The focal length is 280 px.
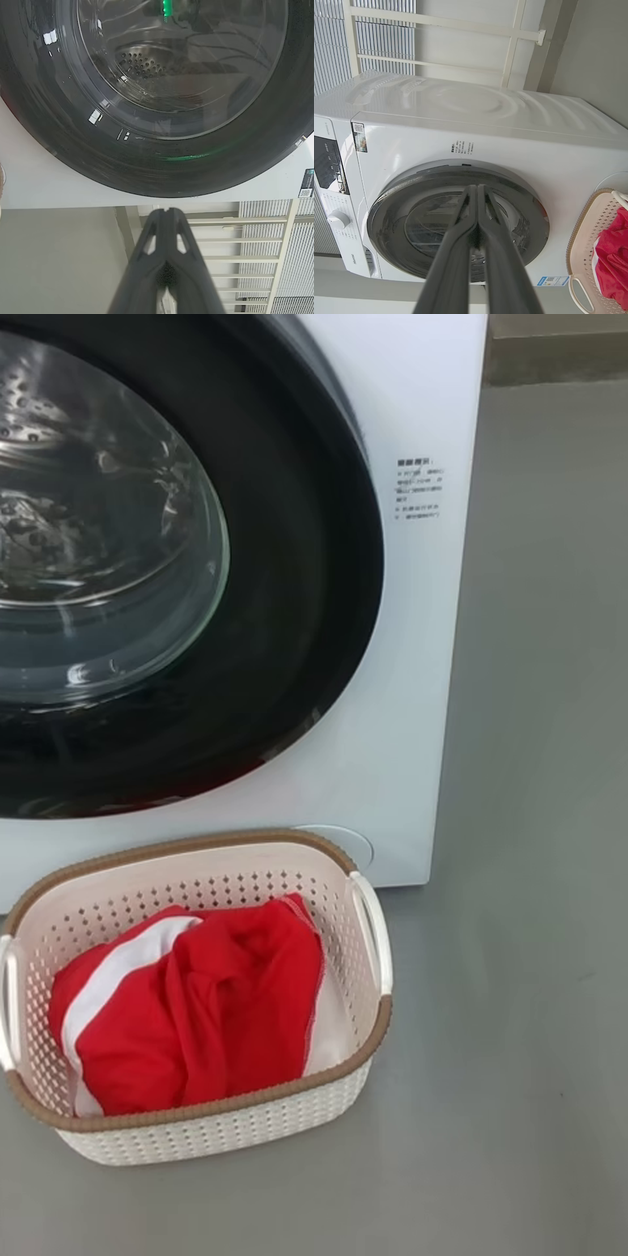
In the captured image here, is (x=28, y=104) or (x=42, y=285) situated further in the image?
(x=42, y=285)

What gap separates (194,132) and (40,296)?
0.750 metres

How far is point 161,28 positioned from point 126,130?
0.524 feet

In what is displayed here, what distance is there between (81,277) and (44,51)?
1.040 metres

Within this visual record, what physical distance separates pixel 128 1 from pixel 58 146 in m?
0.230

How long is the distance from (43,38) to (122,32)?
0.112 metres

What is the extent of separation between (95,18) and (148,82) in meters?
0.117

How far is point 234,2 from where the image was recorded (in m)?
0.373

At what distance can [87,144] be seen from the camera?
432mm

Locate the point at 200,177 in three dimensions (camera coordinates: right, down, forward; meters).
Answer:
(0.069, 0.034, 0.445)

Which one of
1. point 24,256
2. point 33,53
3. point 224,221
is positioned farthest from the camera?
point 224,221

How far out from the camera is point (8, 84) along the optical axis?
389 mm

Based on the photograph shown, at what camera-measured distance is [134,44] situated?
0.429 metres

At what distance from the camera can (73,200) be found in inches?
21.56

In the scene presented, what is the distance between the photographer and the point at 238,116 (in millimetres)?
417

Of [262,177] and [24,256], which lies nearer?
[262,177]

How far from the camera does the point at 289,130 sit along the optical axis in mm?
395

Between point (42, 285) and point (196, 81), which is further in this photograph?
point (42, 285)

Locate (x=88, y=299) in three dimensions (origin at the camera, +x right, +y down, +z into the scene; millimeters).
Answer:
(-302, 634, 1220)

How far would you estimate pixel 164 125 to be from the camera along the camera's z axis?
467 millimetres

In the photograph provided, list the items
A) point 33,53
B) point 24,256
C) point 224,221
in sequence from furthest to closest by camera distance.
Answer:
point 224,221, point 24,256, point 33,53

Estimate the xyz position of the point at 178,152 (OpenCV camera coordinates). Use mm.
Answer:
(34, -5, 444)

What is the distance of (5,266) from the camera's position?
0.702 m
